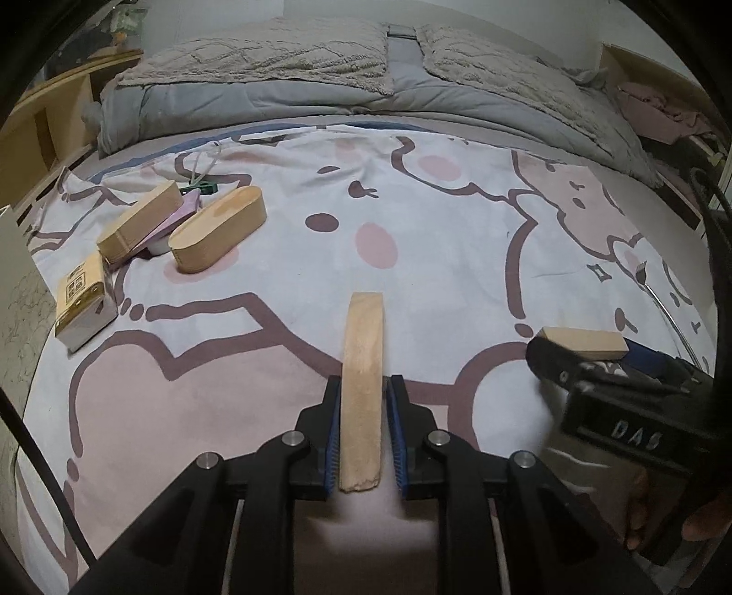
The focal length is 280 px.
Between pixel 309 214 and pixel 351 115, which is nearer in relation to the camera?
pixel 309 214

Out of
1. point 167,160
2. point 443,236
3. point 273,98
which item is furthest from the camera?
point 273,98

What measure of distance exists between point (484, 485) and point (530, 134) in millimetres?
823

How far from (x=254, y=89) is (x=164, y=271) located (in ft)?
1.72

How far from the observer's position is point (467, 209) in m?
0.23

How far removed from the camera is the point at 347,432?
10.4 cm

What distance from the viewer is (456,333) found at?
0.481ft

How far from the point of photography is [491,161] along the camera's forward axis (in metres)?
0.29

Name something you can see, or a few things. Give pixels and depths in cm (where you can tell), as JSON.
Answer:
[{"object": "thin wooden slat", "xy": [364, 389], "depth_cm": 11.3}, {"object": "oval wooden block", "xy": [220, 229], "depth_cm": 17.2}, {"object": "cartoon bedspread", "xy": [435, 238], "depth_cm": 19.9}, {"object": "rectangular block", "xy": [137, 224], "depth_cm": 16.4}, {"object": "small carton", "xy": [85, 302]}]

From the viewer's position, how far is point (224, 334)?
0.450 feet

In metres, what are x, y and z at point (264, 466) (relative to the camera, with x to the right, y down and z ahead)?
(-0.027, 0.041, 0.065)

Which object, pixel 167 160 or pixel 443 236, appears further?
pixel 167 160

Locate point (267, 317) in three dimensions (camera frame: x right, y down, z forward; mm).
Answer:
(-52, 2, 146)

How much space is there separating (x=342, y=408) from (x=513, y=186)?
1.054ft

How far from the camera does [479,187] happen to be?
10.20 inches

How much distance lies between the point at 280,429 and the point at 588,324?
0.21 meters

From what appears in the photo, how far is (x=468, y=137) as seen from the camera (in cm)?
45.5

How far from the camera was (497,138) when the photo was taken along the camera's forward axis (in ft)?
1.58
